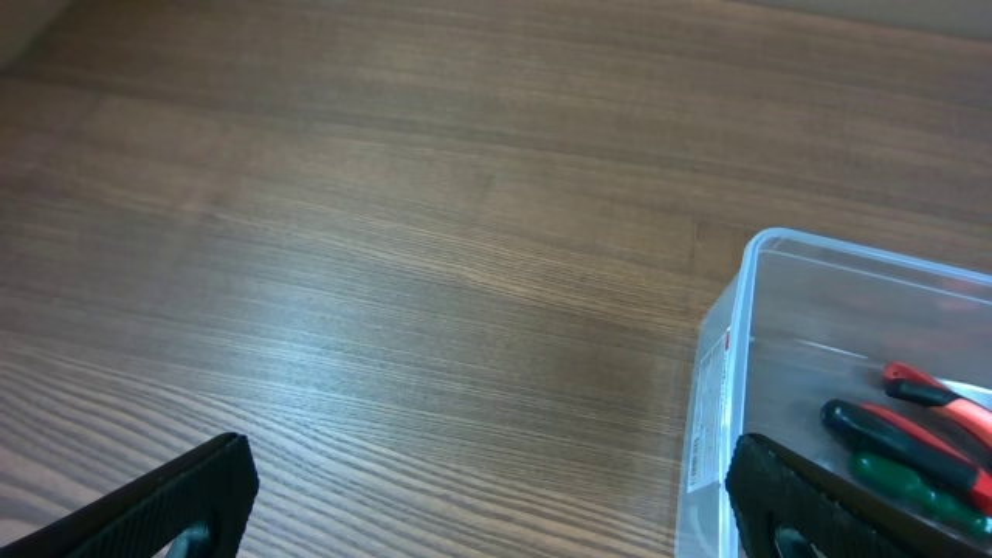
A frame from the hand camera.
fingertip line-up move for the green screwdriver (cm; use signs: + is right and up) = (22.9, -15.9)
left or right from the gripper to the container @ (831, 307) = right
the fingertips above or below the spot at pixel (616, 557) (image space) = above
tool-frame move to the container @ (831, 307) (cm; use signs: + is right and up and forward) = (20.2, -7.5, 19.3)
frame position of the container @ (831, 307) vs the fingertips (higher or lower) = higher
